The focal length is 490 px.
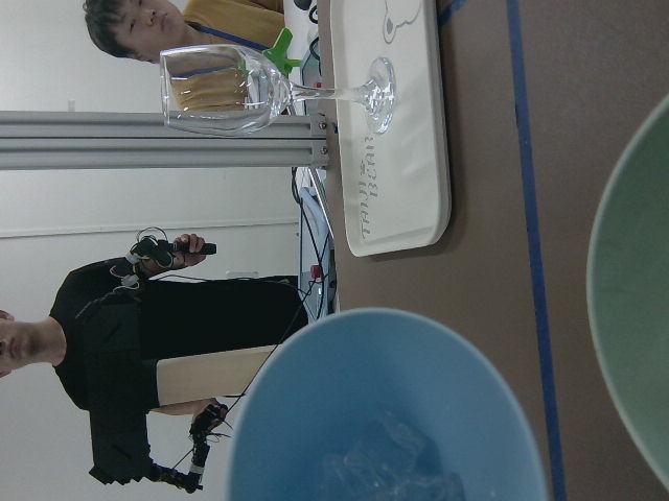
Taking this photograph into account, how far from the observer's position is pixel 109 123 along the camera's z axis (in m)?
0.555

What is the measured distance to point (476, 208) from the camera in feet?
1.051

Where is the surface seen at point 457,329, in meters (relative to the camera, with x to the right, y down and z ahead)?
(0.089, 0.056, 0.355)

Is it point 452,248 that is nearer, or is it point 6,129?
point 452,248

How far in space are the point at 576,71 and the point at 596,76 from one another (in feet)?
0.044

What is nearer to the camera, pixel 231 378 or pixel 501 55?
pixel 501 55

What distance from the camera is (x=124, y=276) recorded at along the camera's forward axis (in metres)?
1.189

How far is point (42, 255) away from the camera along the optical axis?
2156mm

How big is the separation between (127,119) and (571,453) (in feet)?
1.778

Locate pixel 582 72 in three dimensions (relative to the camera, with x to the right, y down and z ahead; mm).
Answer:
(115, -84, 226)

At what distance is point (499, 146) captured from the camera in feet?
0.958

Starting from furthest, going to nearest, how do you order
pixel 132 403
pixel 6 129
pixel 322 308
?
1. pixel 132 403
2. pixel 322 308
3. pixel 6 129

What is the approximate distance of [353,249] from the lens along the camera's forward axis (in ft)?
1.740

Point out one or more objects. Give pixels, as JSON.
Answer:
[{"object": "ice", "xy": [388, 463]}]

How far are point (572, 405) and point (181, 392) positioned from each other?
105.3 cm

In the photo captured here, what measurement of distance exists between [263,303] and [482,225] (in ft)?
4.314

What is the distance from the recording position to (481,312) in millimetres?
324

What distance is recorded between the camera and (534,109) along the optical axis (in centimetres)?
26.0
